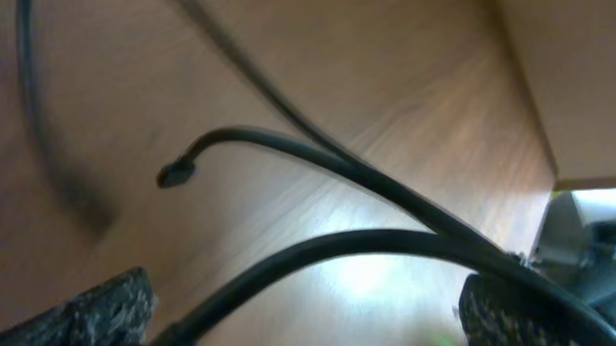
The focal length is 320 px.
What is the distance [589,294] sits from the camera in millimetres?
1731

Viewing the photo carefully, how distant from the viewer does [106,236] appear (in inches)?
7.99

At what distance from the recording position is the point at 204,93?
0.252m

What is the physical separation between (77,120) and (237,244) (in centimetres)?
13.5

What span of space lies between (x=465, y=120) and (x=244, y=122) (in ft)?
1.243

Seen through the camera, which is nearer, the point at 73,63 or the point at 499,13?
the point at 73,63

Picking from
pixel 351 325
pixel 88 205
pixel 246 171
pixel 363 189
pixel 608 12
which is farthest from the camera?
pixel 608 12

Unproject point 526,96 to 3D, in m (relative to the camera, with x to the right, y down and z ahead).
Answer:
(0.464, -0.162, 0.674)

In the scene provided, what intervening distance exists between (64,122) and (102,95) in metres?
0.028

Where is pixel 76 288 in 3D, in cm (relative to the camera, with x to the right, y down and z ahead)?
(-13.7, 6.9, 19.1)

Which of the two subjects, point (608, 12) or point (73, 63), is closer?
point (73, 63)

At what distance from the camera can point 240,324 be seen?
0.813 feet

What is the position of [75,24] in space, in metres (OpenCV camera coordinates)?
(-0.148, -0.095, 0.206)

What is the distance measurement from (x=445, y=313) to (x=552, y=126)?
543mm

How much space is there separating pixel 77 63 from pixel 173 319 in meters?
0.179

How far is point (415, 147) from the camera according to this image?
411 millimetres

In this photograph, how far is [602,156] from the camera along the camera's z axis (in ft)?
2.180

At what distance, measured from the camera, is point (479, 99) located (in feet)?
1.760

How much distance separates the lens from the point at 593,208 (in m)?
2.127

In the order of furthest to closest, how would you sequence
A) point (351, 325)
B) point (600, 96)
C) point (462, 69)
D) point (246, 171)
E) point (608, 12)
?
point (600, 96) → point (608, 12) → point (462, 69) → point (351, 325) → point (246, 171)

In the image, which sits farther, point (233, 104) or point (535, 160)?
point (535, 160)

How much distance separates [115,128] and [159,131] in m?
0.027

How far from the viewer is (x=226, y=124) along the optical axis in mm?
259
